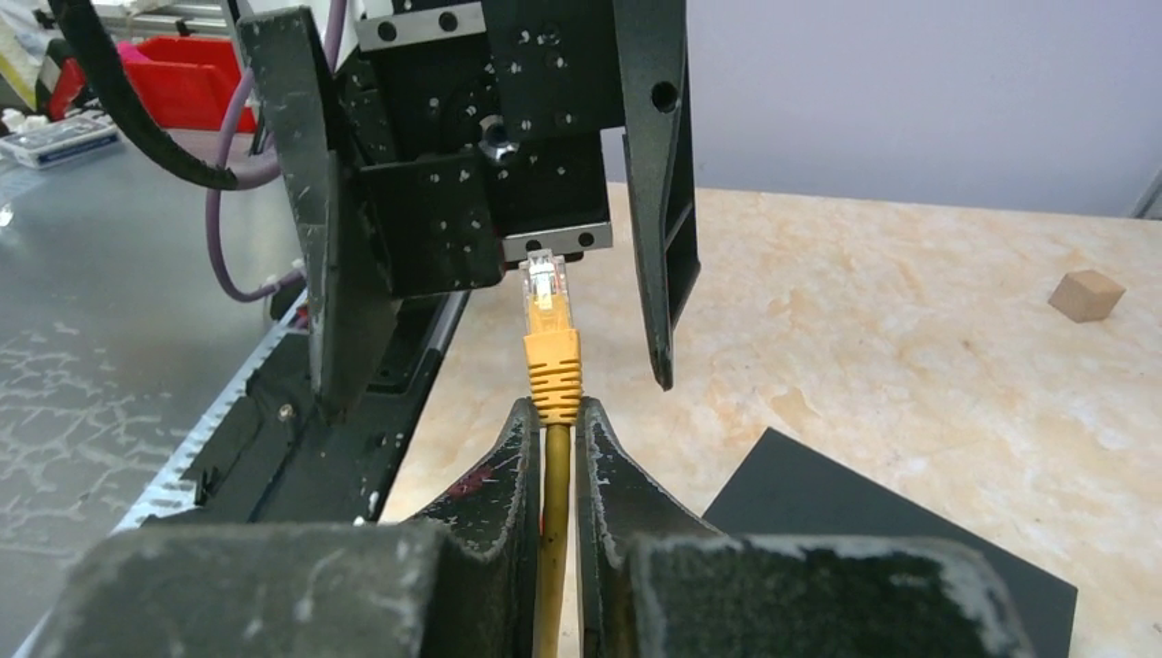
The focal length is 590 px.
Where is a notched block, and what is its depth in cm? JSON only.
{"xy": [1087, 294], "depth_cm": 46.8}
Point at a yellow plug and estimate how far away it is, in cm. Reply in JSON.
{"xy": [550, 342], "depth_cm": 14.1}
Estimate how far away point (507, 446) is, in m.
0.11
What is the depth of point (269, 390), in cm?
38.4
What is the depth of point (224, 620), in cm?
3.0
